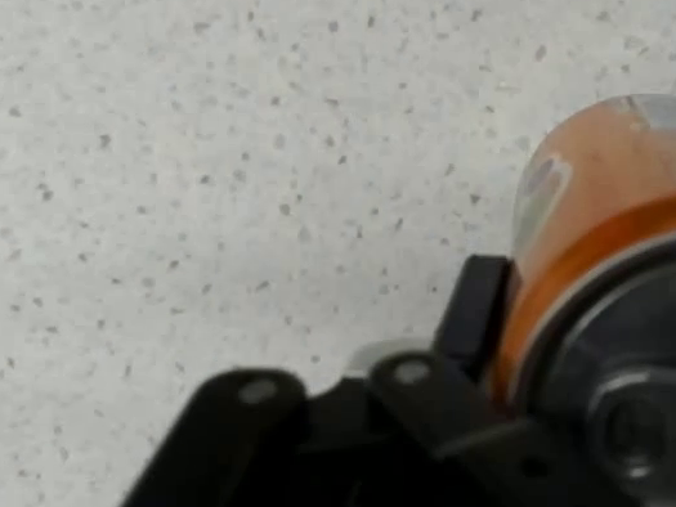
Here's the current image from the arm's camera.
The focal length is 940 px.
I want the one farther from the camera, the point at (x=601, y=296) or the point at (x=71, y=111).
1) the point at (x=71, y=111)
2) the point at (x=601, y=296)
1
how far between the point at (x=601, y=296) and the point at (x=169, y=384)
1) 11 centimeters
2) 16 centimeters
2
what depth is the point at (x=446, y=191) at
1) 5 centimeters
2) 22 centimeters
3) 10 centimeters
2
Is the point at (x=93, y=454) less than 50 centimeters away from where the picture was taken?
1) Yes
2) No
1
So how far away from us is the point at (x=452, y=363) in this picture?
1) 13 centimeters
2) 26 centimeters
1
Determine the distance from the point at (x=93, y=454) to the point at (x=71, y=111).
1) 30 centimeters
2) 55 centimeters
3) 9 centimeters
4) 16 centimeters
3
What's the depth to the point at (x=626, y=318)?
1) 11 centimeters
2) 2 centimeters
3) 23 centimeters
4) 5 centimeters
1
